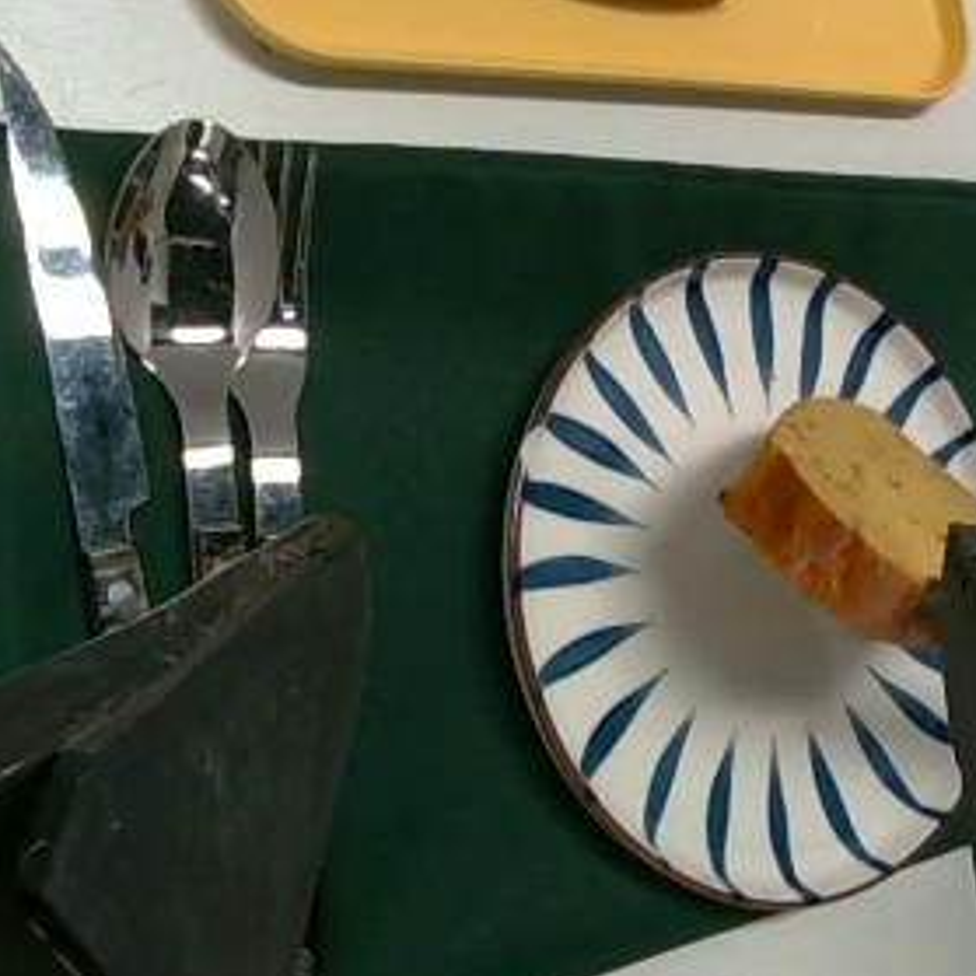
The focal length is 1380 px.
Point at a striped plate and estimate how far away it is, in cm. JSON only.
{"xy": [760, 750], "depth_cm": 42.3}
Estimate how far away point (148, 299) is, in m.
0.33
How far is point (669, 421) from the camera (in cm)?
42.3
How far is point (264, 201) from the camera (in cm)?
34.1
